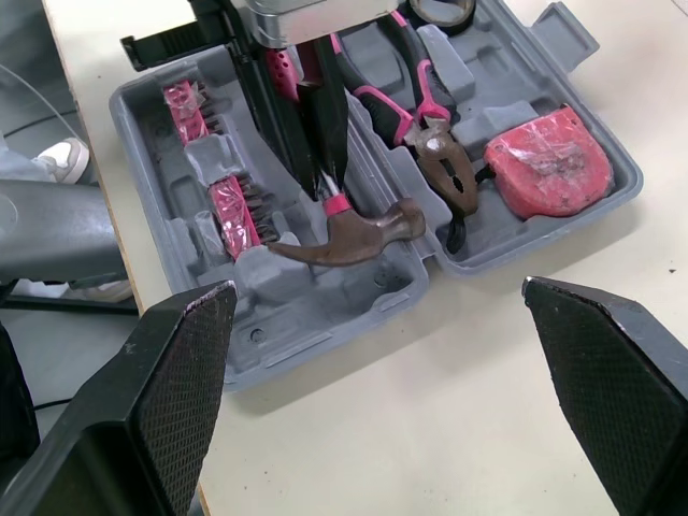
> Say how far the red tape measure at pixel [547, 162] is from the spot at pixel [56, 244]. (Unit: centimeters) Answer in JSON.
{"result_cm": 40.4}
> How much distance separates the camera from the red tape measure at pixel [547, 162] (centimeters)? Answer in JSON.
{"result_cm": 22.2}
> In this image, is the spot at pixel [56, 244] over 20 centimeters away from the camera? Answer in JSON.
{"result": true}
> What distance separates the spot at pixel [542, 99] from the camera (centimeters)? Answer in JSON.
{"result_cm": 24.9}
> closer to camera: the spot at pixel [314, 497] or the spot at pixel [134, 284]? Answer in JSON.
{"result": "spot at pixel [314, 497]"}
> What's the distance between the spot at pixel [314, 497] and the spot at pixel [242, 216] (centimeters)? Answer in JSON.
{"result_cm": 14.5}
> How far does the spot at pixel [484, 411] lie from the point of view of this shot (centimeters)? Answer in JSON.
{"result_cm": 20.3}
> Does the spot at pixel [260, 194] fall at a range of less than 10 centimeters from the camera? Answer in JSON.
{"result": false}
